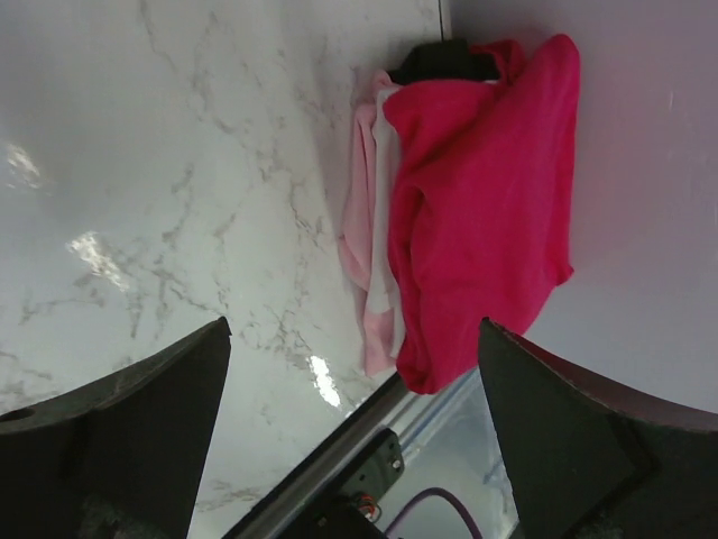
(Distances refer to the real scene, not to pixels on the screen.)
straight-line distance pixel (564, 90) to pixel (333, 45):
0.16 m
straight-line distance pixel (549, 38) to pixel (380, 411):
0.33 m
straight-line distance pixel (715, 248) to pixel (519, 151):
0.20 m
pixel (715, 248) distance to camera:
0.33 m
